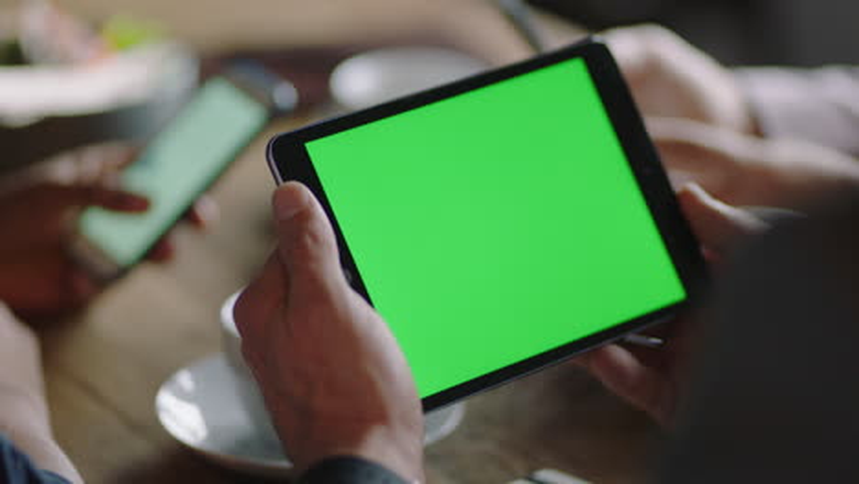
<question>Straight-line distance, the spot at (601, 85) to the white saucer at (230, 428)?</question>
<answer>23.5 centimetres</answer>
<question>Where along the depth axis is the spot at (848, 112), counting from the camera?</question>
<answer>101.9 centimetres</answer>
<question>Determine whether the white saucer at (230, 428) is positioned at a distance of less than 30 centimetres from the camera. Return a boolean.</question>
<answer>false</answer>
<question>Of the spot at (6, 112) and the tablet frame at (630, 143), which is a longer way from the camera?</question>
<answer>the spot at (6, 112)</answer>
